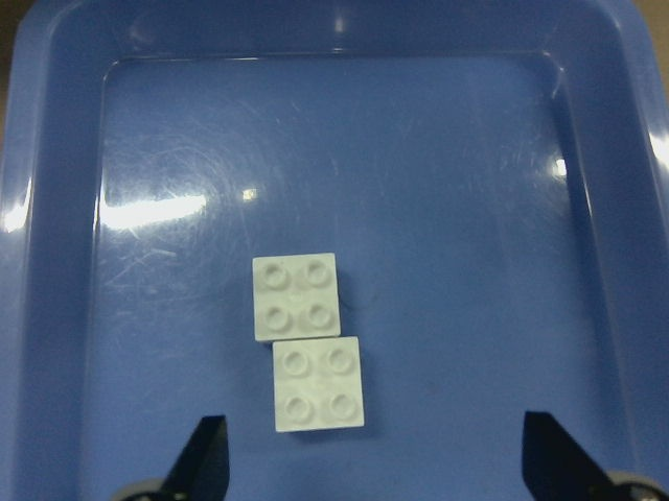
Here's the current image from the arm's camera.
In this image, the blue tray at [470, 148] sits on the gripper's right.
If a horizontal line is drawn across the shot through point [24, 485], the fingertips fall above it.
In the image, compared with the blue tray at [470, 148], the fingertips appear lower.
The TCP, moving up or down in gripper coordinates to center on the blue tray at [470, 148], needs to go 9.9 cm up.
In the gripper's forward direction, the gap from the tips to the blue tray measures 7.1 cm.
